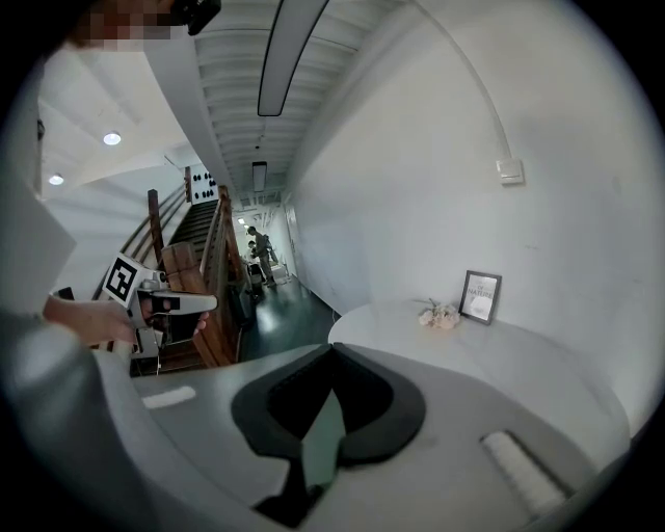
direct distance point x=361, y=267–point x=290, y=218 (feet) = 9.2
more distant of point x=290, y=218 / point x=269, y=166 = point x=290, y=218
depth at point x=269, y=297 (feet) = 11.4
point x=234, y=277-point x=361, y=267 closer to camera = point x=361, y=267
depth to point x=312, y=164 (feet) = 6.1
